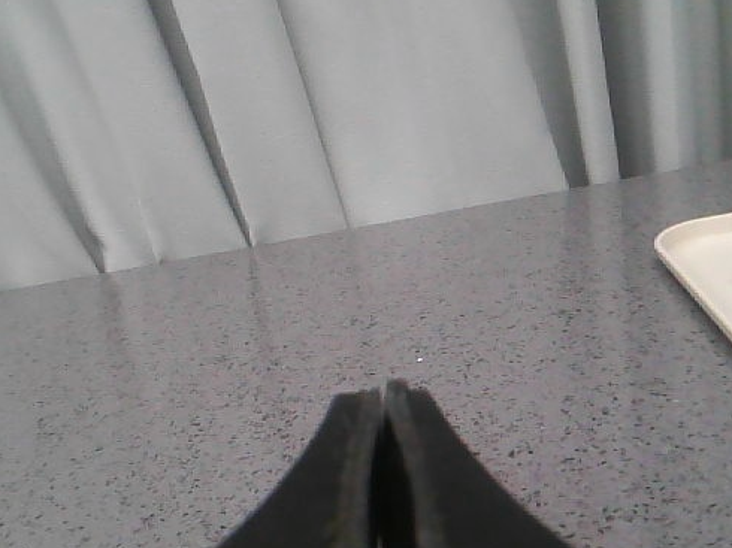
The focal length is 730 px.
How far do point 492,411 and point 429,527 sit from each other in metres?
0.242

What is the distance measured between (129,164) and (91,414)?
11.44 inches

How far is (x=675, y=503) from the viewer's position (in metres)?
0.237

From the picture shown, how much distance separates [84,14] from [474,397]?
455 mm

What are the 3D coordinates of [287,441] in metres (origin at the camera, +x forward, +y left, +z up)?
(0.327, 0.035, -0.074)

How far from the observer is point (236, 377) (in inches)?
15.80

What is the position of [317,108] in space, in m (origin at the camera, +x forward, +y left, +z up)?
(0.620, 0.041, 0.140)

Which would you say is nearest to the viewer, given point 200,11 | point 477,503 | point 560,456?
point 477,503

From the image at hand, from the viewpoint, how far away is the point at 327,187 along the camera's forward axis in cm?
63.1

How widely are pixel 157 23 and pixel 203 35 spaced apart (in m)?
0.053

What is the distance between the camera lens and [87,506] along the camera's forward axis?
1.025ft

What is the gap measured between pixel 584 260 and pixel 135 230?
402mm

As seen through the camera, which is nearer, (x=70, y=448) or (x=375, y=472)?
(x=375, y=472)

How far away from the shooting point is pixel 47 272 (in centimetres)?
68.1

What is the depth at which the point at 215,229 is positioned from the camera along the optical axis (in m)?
0.650

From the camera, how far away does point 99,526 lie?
0.296 metres

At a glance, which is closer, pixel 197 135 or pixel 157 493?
pixel 157 493

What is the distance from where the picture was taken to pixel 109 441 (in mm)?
363

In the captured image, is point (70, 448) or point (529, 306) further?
point (529, 306)

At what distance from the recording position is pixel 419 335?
403mm

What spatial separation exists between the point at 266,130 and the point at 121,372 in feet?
0.818

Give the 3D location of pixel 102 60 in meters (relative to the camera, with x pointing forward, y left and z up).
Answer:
(0.596, 0.212, 0.172)

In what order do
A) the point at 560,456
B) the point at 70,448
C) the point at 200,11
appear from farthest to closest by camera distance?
the point at 200,11 > the point at 70,448 > the point at 560,456
